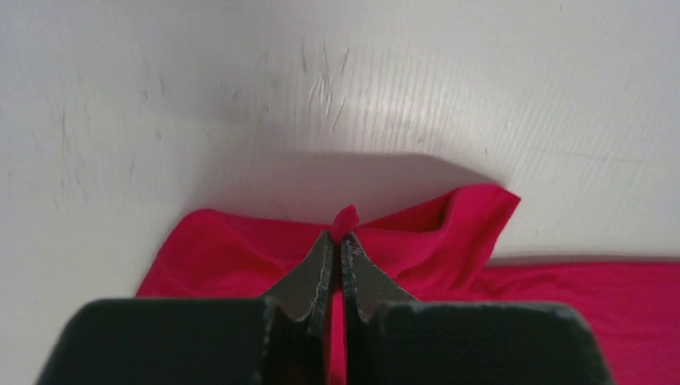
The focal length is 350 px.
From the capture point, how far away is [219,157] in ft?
0.619

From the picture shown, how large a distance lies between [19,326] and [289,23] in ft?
0.848

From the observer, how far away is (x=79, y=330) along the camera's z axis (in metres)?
0.032

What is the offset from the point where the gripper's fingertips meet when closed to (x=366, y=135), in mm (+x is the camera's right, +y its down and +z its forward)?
(16, -52, 45)

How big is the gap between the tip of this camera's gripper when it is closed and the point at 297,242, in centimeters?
6.1

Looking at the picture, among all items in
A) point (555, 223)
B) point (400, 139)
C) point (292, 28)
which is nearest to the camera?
point (292, 28)

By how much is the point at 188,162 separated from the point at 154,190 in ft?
0.088

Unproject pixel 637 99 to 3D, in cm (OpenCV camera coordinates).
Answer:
(17.7, -5.8, 20.1)

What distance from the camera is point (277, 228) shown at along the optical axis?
0.673 ft

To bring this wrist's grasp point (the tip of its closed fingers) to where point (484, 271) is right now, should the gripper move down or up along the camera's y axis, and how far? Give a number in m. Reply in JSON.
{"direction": "down", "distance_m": 0.034}

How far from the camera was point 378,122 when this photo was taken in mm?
192

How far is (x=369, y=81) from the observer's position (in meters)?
0.181

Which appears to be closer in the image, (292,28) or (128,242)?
(292,28)

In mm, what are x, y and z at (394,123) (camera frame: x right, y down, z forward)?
(30, -41, 193)

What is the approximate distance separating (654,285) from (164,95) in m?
0.372

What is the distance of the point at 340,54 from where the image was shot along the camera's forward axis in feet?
0.567

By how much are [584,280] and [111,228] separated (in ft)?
1.071

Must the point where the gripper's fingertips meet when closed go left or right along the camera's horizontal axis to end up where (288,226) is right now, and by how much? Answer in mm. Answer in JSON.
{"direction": "left", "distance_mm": 29}

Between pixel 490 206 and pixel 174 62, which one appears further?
pixel 490 206

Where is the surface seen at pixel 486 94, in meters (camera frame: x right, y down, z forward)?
(0.081, -0.056, 0.190)

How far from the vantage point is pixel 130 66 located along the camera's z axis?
6.47 inches

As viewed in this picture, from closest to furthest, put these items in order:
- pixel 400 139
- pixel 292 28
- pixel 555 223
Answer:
pixel 292 28, pixel 400 139, pixel 555 223

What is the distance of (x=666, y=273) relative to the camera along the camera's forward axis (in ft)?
0.872

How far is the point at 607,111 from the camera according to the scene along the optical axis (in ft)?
0.666

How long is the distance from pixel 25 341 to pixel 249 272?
0.170 meters

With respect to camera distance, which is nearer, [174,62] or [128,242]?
[174,62]

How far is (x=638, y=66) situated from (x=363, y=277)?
215 mm
